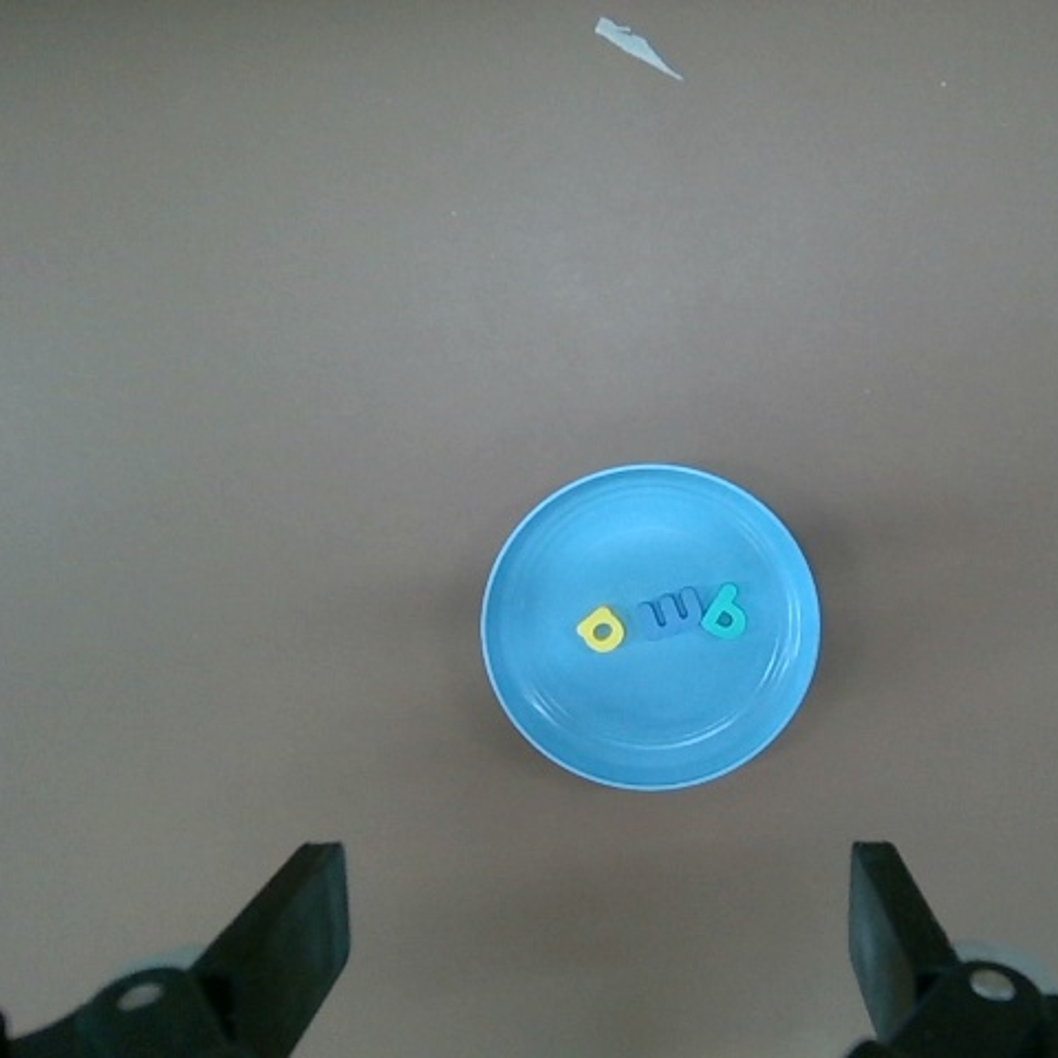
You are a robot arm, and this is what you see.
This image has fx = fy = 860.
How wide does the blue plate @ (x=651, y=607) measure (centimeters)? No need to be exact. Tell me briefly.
Something like 20 cm.

